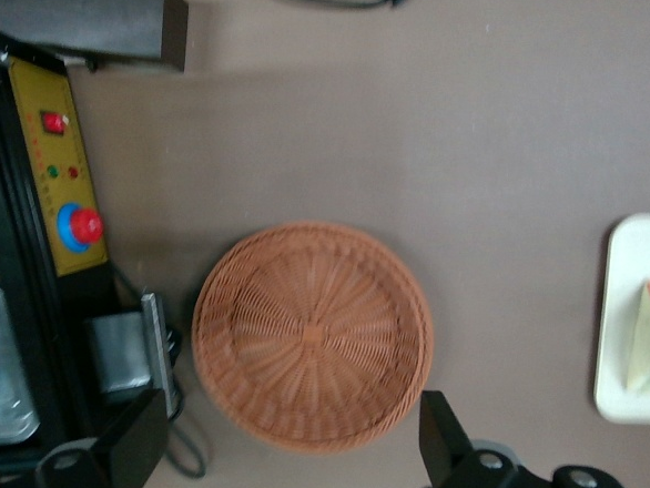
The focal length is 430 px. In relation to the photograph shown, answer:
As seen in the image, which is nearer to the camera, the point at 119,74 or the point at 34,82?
the point at 34,82

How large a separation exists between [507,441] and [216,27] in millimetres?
656

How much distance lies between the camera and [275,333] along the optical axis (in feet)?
1.83

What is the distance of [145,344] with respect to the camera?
53.7 centimetres

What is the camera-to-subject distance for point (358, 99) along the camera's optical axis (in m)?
0.53

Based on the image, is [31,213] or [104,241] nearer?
[31,213]

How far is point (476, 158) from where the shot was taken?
0.53 metres

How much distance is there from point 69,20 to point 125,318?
0.34 m

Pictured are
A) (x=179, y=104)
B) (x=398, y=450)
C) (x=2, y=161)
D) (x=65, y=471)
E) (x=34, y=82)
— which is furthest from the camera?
(x=398, y=450)

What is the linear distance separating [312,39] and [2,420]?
578 mm

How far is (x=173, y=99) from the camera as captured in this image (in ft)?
1.79

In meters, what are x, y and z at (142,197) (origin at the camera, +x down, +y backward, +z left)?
(-0.060, -0.563, 0.238)

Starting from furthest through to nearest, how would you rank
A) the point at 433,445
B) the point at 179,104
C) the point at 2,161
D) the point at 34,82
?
the point at 179,104, the point at 34,82, the point at 2,161, the point at 433,445

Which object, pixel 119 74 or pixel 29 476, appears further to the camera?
pixel 119 74

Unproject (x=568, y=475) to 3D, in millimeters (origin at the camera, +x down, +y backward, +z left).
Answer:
(52, -94, -55)

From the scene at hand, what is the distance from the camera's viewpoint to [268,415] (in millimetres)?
557

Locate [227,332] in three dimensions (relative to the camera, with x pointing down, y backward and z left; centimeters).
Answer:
(11.6, -56.1, 12.7)

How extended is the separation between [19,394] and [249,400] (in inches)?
10.31

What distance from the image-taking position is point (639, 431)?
55.7 centimetres

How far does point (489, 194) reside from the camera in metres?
0.53

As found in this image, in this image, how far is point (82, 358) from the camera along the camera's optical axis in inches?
19.30

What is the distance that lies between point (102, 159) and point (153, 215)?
0.317 ft

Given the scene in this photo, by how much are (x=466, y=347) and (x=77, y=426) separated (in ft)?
1.56
